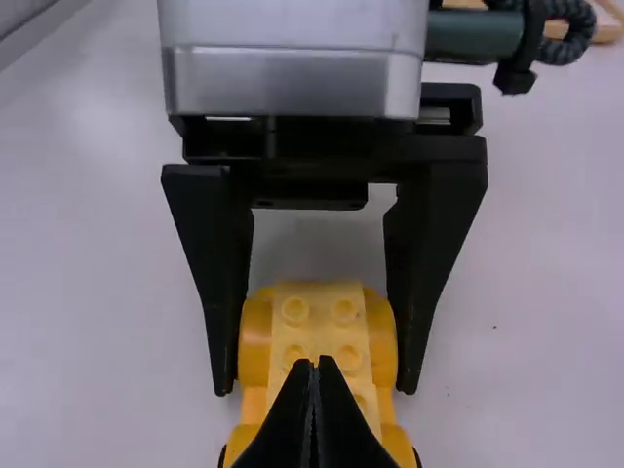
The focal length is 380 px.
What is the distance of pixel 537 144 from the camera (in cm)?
26.0

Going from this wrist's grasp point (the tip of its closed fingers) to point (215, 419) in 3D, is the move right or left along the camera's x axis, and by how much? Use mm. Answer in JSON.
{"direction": "left", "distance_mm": 38}

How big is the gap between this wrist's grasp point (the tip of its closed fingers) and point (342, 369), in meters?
0.03

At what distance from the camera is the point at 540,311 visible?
17.8 cm

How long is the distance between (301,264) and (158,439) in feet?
0.31

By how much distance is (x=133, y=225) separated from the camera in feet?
0.67

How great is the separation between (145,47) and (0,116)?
13.1cm

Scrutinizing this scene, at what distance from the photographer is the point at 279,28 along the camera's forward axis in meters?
0.06

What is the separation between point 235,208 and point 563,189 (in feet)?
0.68

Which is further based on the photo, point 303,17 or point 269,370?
point 269,370

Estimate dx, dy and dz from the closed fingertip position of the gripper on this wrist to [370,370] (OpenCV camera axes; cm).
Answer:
(1.9, 0.9, 3.3)

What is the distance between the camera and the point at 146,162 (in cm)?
23.8

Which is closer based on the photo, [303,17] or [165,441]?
[303,17]

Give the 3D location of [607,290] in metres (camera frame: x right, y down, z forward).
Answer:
(0.145, 0.025, 0.186)

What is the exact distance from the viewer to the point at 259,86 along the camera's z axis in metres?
0.07

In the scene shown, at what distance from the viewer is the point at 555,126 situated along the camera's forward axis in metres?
0.28

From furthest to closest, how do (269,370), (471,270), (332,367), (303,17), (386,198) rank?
1. (386,198)
2. (471,270)
3. (269,370)
4. (332,367)
5. (303,17)

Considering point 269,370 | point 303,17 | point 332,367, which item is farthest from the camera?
point 269,370

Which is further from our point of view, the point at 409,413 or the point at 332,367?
the point at 409,413

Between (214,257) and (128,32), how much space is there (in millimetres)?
337

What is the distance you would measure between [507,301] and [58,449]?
195mm

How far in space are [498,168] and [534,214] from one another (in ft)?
0.13

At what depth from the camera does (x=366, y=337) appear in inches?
5.05

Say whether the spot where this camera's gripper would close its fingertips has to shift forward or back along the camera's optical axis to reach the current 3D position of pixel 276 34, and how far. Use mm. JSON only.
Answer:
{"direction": "back", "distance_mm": 32}

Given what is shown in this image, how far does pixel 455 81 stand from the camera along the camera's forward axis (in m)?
0.31

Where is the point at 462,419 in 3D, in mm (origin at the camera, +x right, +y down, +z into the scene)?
(58, 70, 147)

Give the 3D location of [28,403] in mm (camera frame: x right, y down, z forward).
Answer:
(-110, 64, 147)
